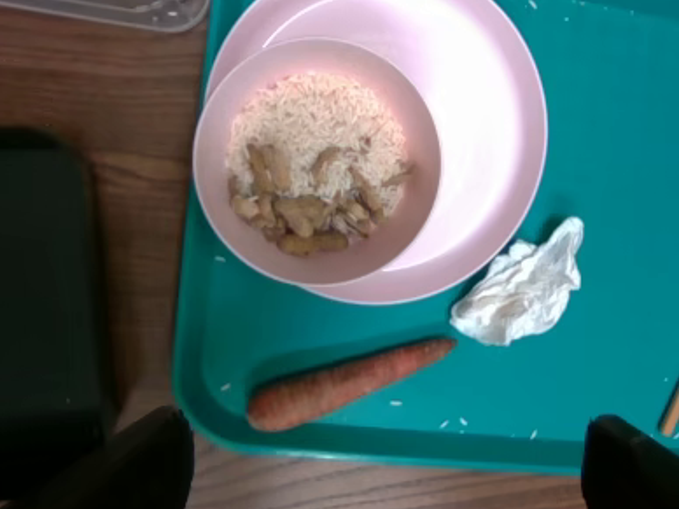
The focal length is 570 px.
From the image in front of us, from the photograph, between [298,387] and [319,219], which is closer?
[319,219]

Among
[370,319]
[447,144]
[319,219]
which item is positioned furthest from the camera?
[370,319]

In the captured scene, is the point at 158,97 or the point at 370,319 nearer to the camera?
the point at 158,97

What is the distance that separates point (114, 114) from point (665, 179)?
0.33 metres

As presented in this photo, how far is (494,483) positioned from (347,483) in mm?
97

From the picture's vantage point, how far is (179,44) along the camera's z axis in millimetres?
309

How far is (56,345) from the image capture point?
1.086 feet

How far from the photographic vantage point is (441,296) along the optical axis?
1.118ft

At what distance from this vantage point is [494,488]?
36.9 centimetres

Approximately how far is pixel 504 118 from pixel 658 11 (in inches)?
4.59

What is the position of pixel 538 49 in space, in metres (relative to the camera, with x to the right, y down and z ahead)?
(0.116, -0.120, 0.319)

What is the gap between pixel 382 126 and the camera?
0.30 metres

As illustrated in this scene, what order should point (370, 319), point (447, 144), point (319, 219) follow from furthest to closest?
point (370, 319) > point (447, 144) > point (319, 219)

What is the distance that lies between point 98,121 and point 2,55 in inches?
2.22

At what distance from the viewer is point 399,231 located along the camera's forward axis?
0.970 feet

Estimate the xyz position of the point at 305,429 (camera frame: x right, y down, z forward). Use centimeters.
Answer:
(-2.0, 10.5, 34.7)

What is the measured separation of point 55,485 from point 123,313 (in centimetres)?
27.9

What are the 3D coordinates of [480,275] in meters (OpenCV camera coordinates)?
(0.085, 0.013, 0.338)

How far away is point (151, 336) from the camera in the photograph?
33.7 centimetres

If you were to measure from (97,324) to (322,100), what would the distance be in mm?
175

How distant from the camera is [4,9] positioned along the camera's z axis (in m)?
0.30

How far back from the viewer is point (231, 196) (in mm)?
304

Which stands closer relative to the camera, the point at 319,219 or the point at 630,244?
the point at 319,219
